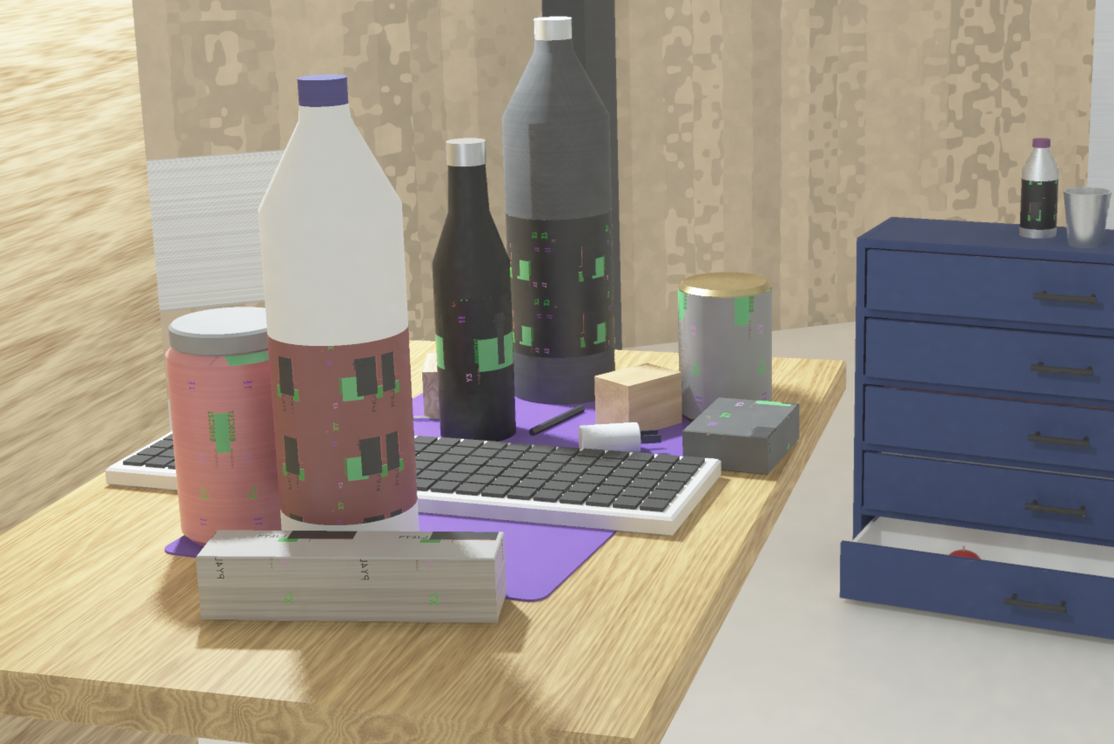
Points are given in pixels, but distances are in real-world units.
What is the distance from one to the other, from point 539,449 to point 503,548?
249 mm

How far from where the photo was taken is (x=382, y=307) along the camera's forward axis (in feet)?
3.677

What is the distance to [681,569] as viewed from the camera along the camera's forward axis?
1.168 metres

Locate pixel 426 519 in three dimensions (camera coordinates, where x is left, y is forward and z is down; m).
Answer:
(0.090, 1.266, 0.101)

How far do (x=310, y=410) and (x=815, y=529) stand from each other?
2.610 m

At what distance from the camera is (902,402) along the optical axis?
324.9cm

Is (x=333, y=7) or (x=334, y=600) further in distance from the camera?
(x=333, y=7)

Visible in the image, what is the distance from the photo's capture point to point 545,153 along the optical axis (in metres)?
1.471

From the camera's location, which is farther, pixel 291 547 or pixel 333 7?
pixel 333 7

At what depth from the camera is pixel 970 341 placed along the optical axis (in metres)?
3.166

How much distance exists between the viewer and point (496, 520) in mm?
1260

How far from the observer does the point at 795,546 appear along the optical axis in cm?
354.7

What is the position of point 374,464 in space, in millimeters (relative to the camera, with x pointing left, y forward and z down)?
(113, 1139, 57)

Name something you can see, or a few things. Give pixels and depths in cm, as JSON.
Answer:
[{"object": "jar", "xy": [223, 422], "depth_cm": 119.1}, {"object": "charger", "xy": [616, 436], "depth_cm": 138.3}]

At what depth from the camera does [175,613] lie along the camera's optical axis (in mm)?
1123

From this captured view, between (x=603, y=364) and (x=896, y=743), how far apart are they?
4.658ft

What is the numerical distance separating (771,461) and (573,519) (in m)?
0.179

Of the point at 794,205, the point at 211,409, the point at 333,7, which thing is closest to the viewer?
the point at 211,409
